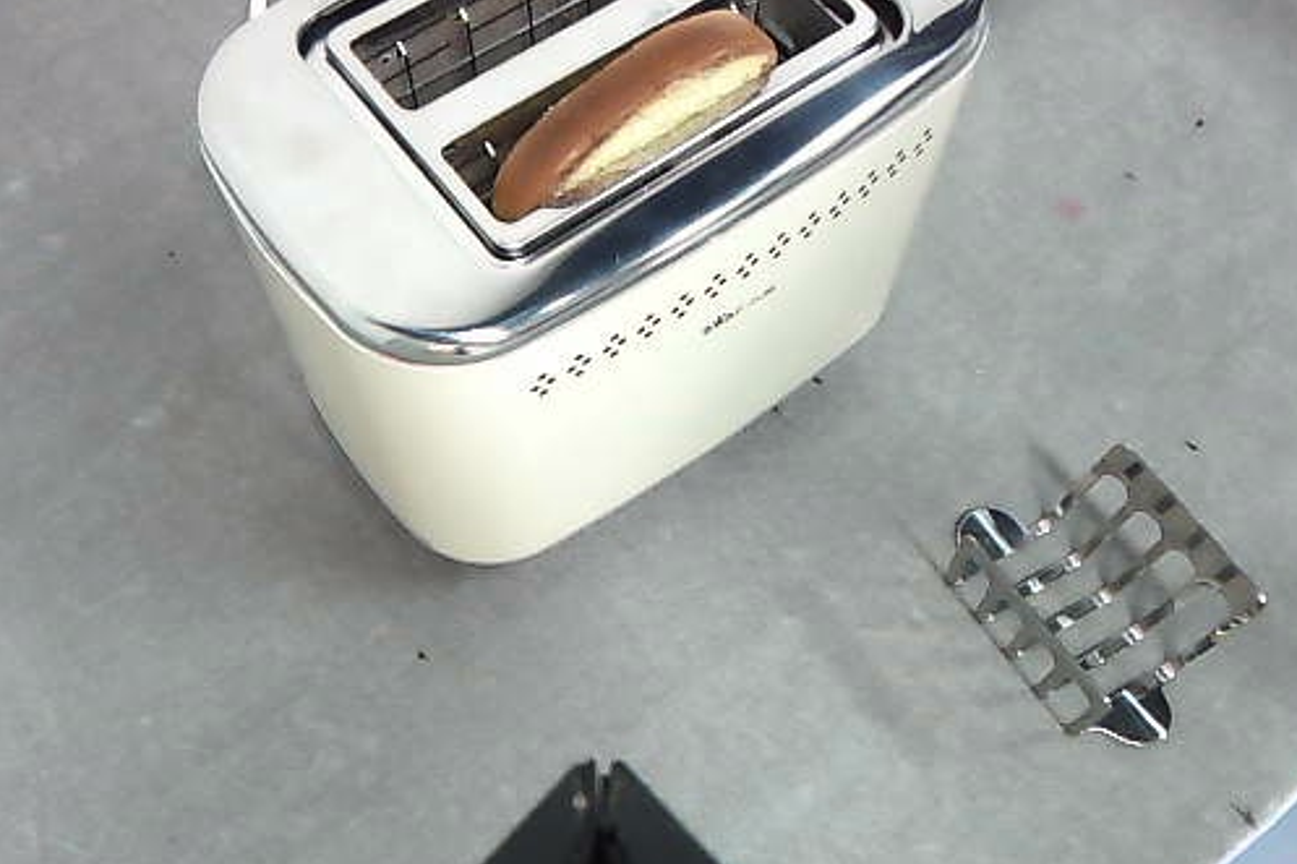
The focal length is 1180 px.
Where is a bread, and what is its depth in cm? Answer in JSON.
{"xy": [703, 63], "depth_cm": 36.9}
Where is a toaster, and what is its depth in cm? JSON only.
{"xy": [512, 377], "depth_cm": 35.7}
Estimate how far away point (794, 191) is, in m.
0.371
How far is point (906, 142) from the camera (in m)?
0.396
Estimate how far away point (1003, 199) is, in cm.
57.9
